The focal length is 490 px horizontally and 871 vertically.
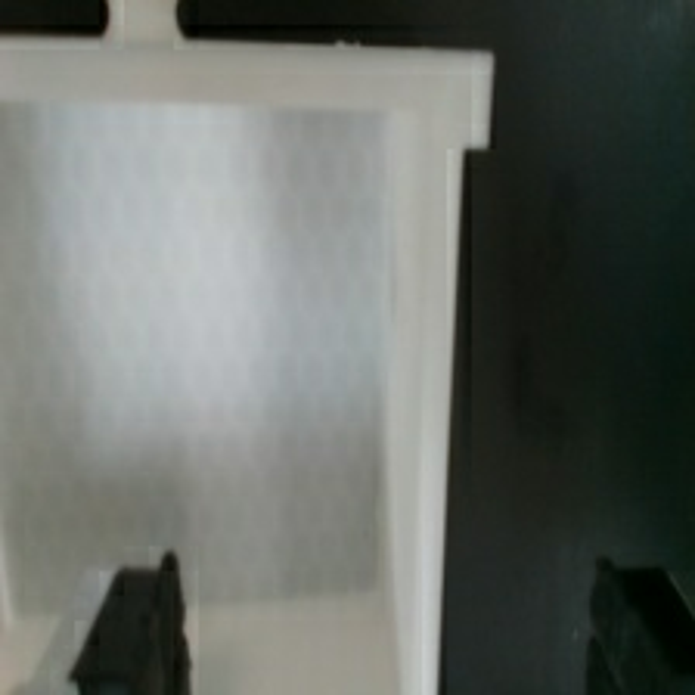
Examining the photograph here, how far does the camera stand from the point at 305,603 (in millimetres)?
134

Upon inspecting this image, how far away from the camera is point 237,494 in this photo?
12.7 centimetres

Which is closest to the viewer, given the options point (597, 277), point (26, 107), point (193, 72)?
point (193, 72)

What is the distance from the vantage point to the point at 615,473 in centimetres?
13.9

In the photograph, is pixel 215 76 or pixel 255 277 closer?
pixel 215 76

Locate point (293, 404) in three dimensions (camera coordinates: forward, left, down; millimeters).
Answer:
(125, 15, 9)

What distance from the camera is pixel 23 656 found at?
0.122 m

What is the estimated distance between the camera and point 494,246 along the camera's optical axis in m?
0.124

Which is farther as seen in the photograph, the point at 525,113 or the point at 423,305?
the point at 525,113

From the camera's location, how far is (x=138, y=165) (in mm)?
111

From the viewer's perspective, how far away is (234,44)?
109 mm

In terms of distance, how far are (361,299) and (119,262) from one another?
5.7cm

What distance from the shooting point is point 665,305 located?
0.430 feet

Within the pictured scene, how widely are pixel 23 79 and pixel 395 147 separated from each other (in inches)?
2.90

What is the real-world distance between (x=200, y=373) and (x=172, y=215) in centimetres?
2.2

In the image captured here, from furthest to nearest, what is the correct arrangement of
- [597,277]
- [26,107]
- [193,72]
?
[597,277], [26,107], [193,72]

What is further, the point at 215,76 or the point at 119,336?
the point at 119,336

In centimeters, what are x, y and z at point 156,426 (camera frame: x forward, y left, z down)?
(12.2, 4.9, 1.2)

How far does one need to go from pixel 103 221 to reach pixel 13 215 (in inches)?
0.76

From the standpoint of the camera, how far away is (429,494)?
0.086 m

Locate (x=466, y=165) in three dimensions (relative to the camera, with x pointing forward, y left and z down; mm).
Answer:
(120, -28, -24)

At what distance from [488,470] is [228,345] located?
72 mm

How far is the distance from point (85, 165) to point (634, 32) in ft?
0.424
